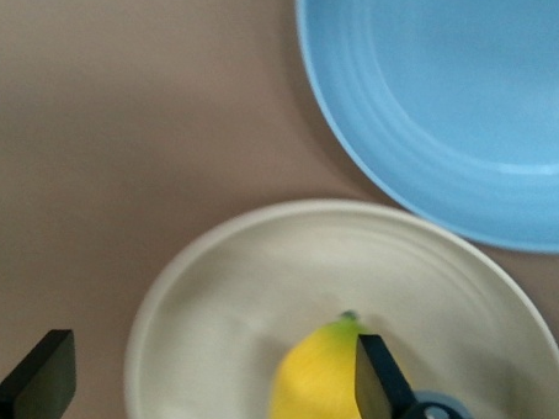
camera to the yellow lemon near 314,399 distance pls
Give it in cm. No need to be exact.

19 cm

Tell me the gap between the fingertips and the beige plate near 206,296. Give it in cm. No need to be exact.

7 cm

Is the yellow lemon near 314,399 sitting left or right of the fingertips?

Right

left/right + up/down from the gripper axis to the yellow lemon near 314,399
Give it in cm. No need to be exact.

4 cm to the right, 3 cm down

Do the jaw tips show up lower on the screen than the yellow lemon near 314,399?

No

